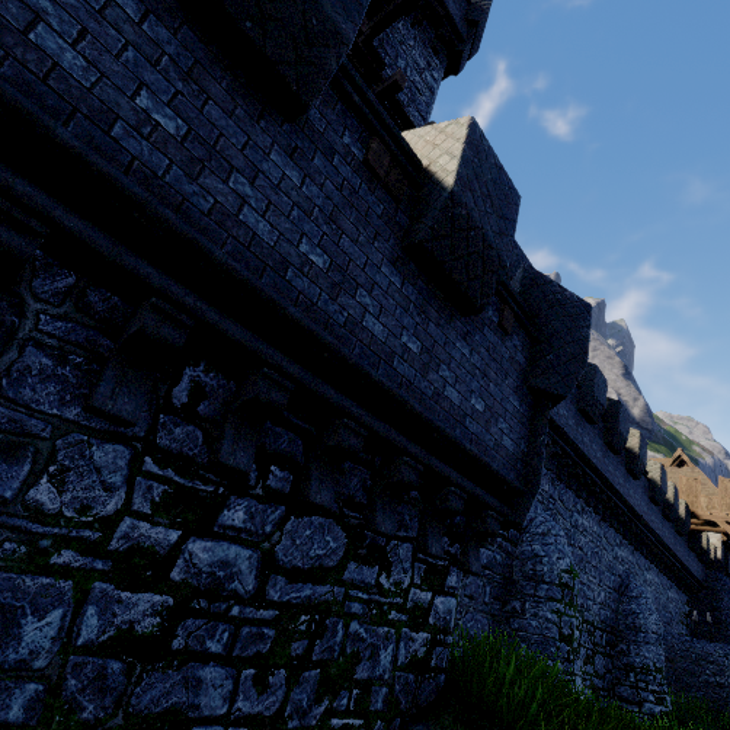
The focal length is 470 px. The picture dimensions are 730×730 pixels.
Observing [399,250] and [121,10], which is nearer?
[121,10]

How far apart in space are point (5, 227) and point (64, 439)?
1305 mm

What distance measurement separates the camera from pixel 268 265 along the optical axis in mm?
3789

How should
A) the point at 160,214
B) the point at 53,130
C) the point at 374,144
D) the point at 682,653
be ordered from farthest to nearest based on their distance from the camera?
1. the point at 682,653
2. the point at 374,144
3. the point at 160,214
4. the point at 53,130

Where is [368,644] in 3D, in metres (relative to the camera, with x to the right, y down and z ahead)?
(0.04, 2.98, 4.73)

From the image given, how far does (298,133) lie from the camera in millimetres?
4224

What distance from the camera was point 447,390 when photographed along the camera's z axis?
551 centimetres

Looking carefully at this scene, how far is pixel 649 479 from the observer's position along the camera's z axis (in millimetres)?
22765

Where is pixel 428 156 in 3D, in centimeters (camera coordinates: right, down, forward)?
(74, -244, 575)

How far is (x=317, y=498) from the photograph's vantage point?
423 cm

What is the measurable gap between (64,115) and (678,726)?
79.8 feet

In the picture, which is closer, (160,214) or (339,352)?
(160,214)

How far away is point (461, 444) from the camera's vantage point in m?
5.50

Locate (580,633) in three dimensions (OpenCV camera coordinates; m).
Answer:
(7.71, 9.63, 16.14)

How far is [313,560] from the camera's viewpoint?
4.33m

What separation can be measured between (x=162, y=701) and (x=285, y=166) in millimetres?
4285

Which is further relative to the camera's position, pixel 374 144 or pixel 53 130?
pixel 374 144

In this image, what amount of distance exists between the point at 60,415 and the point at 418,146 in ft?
16.6

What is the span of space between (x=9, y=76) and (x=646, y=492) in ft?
86.6

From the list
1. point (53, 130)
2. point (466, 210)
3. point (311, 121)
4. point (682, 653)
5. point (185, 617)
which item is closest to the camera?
point (53, 130)

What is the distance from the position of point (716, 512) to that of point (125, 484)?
32.7 meters

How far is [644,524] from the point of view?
2190 centimetres

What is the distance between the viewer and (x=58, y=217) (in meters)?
2.77
